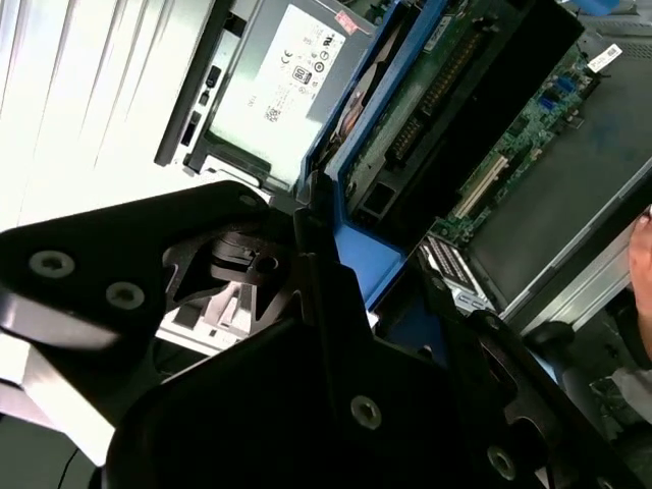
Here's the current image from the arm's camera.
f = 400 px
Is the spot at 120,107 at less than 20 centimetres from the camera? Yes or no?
no
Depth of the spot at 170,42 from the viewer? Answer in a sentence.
The range from the camera to the spot at 170,42 is 25.4 centimetres.
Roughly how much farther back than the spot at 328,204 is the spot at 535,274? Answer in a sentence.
The offset in depth of the spot at 535,274 relative to the spot at 328,204 is 22.6 centimetres.
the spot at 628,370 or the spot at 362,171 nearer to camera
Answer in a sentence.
Of the spot at 628,370 and the spot at 362,171, the shallower in depth is the spot at 362,171.
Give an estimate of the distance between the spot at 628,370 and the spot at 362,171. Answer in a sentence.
The straight-line distance between the spot at 628,370 and the spot at 362,171 is 130.0 centimetres.
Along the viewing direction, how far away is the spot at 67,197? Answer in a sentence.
The scene depth at the spot at 67,197 is 48.5 centimetres.
